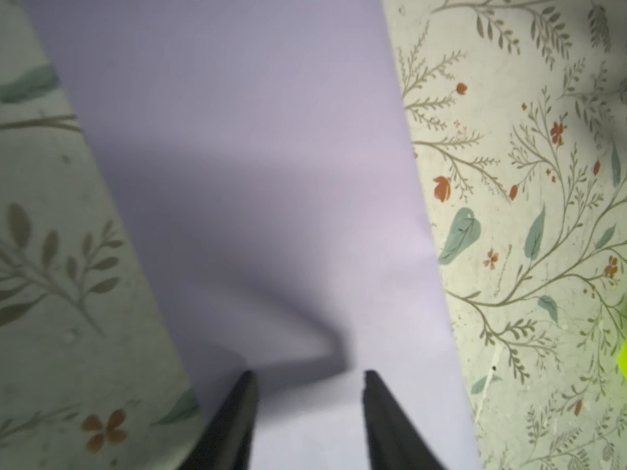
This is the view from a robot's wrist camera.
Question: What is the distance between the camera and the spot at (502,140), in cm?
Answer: 14.4 centimeters

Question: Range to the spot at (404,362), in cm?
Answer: 12.6 centimeters

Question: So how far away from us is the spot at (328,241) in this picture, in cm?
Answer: 10.7 centimeters

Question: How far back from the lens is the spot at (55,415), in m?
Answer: 0.078 meters

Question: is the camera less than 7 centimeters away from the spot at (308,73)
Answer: No

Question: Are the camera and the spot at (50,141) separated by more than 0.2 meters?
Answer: No

